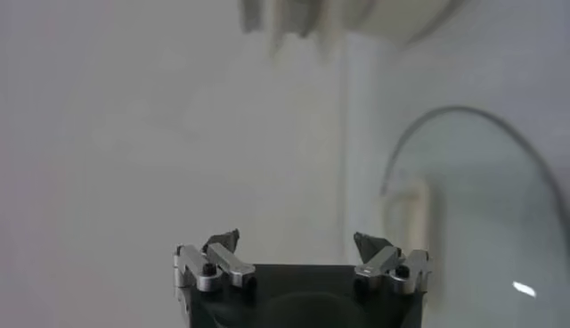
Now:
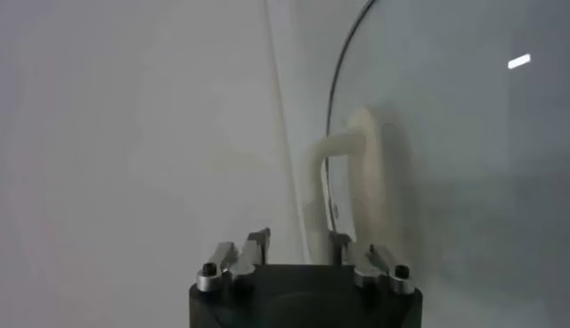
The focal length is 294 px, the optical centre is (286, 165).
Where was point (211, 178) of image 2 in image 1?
[279, 178]
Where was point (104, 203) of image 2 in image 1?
[197, 184]
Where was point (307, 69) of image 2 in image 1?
[378, 115]
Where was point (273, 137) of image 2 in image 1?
[334, 153]
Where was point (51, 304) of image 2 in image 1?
[150, 252]
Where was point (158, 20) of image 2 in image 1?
[256, 43]
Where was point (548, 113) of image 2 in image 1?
[526, 213]
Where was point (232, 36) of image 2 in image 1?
[313, 63]
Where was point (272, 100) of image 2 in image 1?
[337, 122]
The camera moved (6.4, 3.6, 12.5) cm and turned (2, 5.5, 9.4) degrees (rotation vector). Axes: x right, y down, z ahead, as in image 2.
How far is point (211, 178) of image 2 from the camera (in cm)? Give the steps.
Same point in image 1: (279, 178)
Lens distortion: small
With the camera's turn undone = (279, 178) rotated by (-2, -5.5, -9.4) degrees = (254, 192)
Disparity in x = 254 - 211 = 43 px
Pixels from centre = 254 - 286 = -32 px
Depth = (focal length * move right - pixels from centre * move ahead) / disparity = (294 * 6.4 - (-32) * 12.5) / 43 = (1881.6 - (-400)) / 43 = 2281.6 / 43 = 53.1 cm
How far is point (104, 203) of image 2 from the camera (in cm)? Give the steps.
Same point in image 1: (197, 184)
Lens distortion: small
With the camera's turn undone = (197, 184) rotated by (-2, -5.5, -9.4) degrees = (170, 212)
Disparity in x = 170 - 104 = 66 px
Pixels from centre = 170 - 286 = -116 px
Depth = (focal length * move right - pixels from centre * move ahead) / disparity = (294 * 6.4 - (-116) * 12.5) / 66 = (1881.6 - (-1450)) / 66 = 3331.6 / 66 = 50.5 cm
